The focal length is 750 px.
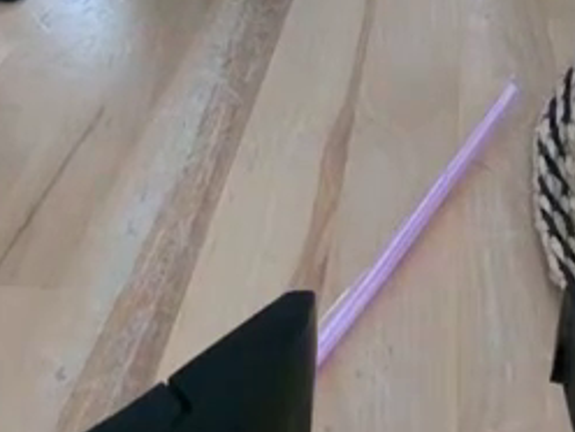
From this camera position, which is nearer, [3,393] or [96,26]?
[3,393]

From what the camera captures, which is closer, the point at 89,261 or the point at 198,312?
the point at 198,312

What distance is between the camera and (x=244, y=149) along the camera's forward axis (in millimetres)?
326

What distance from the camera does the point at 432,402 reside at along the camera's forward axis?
22.3 centimetres

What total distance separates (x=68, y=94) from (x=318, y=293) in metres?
0.183

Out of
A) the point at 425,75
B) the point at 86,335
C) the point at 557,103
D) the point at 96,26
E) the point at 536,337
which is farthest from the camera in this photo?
the point at 96,26

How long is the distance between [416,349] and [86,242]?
0.132 metres

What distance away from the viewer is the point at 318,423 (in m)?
0.222

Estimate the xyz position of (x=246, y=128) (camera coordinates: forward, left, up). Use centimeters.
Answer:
(33.8, 1.7, 3.9)

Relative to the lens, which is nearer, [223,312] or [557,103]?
[223,312]

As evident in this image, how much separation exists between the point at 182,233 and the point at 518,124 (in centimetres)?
15.2

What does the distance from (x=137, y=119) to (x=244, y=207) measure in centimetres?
8.4

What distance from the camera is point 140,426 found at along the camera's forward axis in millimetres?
67

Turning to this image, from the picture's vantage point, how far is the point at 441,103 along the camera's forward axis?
0.339 metres

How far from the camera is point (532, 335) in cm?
23.7

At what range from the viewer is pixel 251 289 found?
265 millimetres

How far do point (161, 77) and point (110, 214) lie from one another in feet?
0.331

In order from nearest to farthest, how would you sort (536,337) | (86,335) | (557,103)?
(536,337)
(86,335)
(557,103)

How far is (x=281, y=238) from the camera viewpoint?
0.283m

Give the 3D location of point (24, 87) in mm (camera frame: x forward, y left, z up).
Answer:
(380, 128, 64)

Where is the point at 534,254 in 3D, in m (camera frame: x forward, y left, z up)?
(0.264, -0.089, -0.014)

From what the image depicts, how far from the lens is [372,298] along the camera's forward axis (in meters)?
0.256

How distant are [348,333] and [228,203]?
8.2cm
